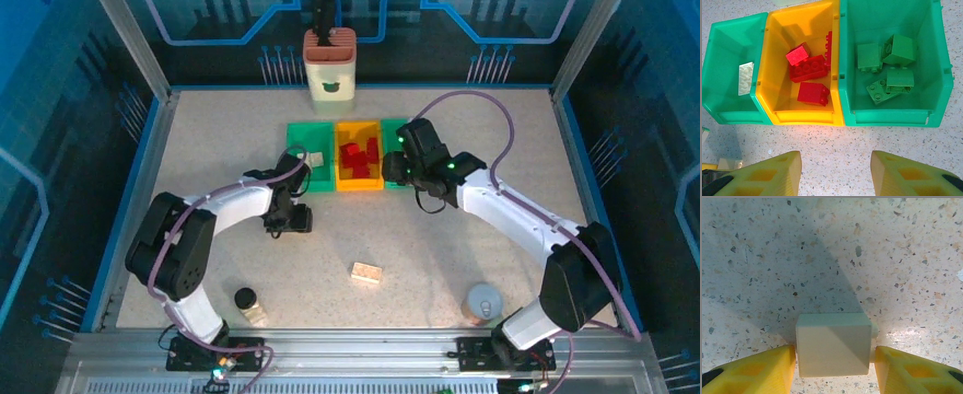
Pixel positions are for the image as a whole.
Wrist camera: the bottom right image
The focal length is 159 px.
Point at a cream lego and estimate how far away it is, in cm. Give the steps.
Position in the image: (832, 337)
Edge pixels: (797, 345), (871, 343)
Apparent size = √((871 - 797)² + (345 - 343)²) = 74 px
Physical size ≈ 3.7 cm
Distance = focal length × physical size / apparent size = 159 × 3.7 / 74 = 8.0 cm
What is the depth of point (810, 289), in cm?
8.8
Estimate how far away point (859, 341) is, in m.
0.080
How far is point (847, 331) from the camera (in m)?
0.079
